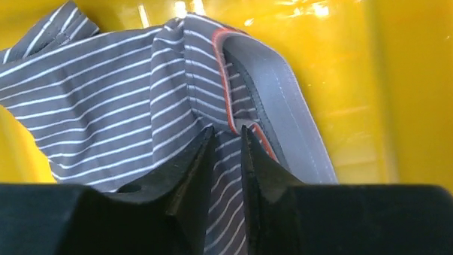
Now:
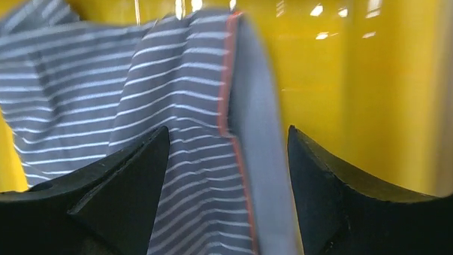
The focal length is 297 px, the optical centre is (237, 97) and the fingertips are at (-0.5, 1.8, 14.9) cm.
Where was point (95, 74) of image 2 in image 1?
[123, 84]
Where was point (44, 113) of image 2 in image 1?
[77, 135]
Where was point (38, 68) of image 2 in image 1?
[65, 86]
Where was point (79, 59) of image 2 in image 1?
[105, 72]
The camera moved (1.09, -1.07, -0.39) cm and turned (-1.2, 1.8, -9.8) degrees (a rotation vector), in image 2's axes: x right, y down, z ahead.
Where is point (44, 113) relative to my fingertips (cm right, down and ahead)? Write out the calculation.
Match in image 1: (77, 135)
Lens distortion: small
Corrected for the turn = (77, 135) rotated by (1.2, -1.8, 9.8) degrees = (61, 100)
Disparity in x = 61 - 44 = 17 px
Pixels from centre = 61 - 237 = -176 px
Depth = (focal length * move right - pixels from centre * move ahead) / disparity = (297 * 1.09 - (-176) * (-0.39)) / 17 = (323.73 - 68.64) / 17 = 255.09 / 17 = 15.0 cm
Right of the camera: about -9.9 cm
Down from the camera: about 0.8 cm
From the fingertips = (right, down, depth) - fingertips = (-9.9, 0.8, 15.0) - (-0.5, 1.8, 14.9) = (-9.4, -1.0, 0.1) cm
Between the fingers? no
